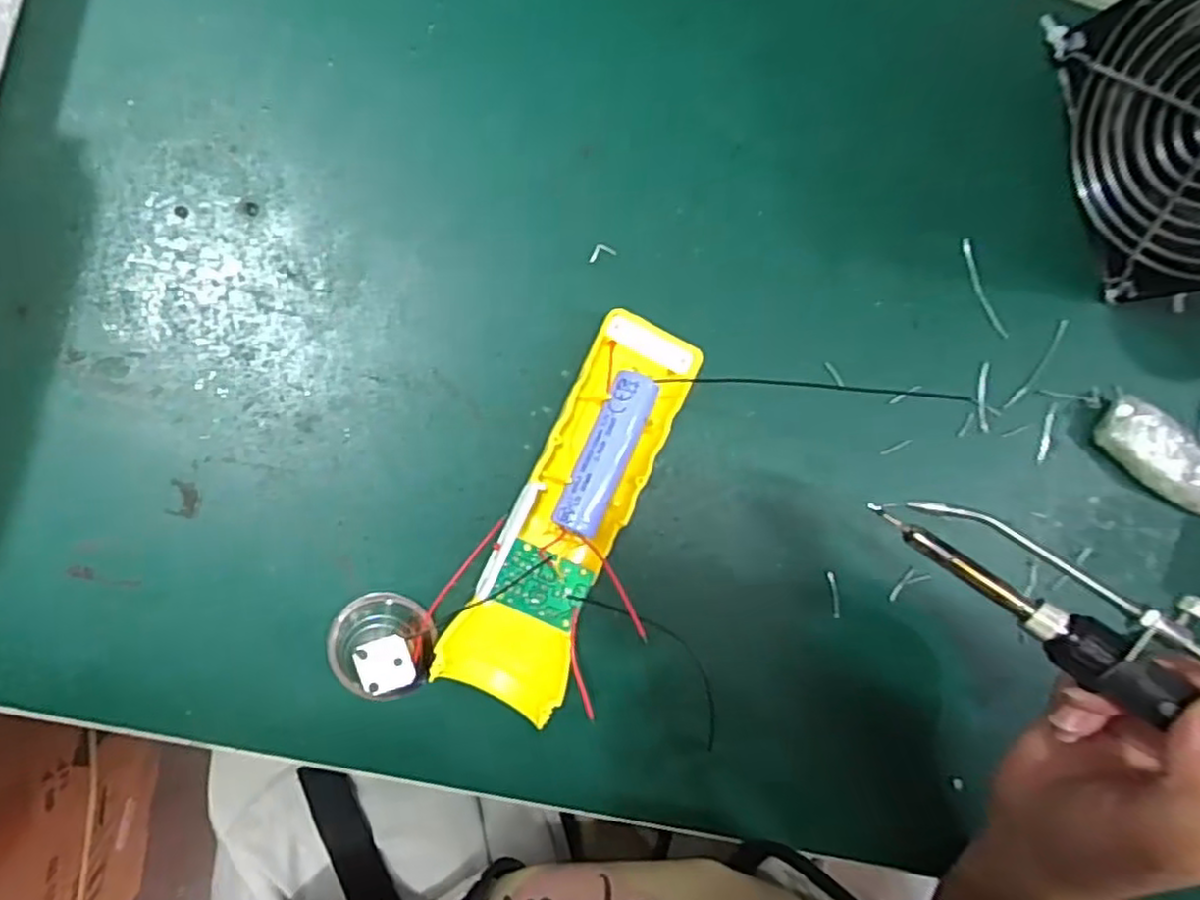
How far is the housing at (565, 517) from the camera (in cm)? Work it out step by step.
Edges: (652, 324), (488, 696)
Physical size ~ 16.4 cm
Apparent size = sqrt((652 - 488)**2 + (696 - 324)**2) = 407 px
Focal length ~ 700 px
Depth = focal length * physical size / apparent size = 700 * 16.4 / 407 = 28.2 cm
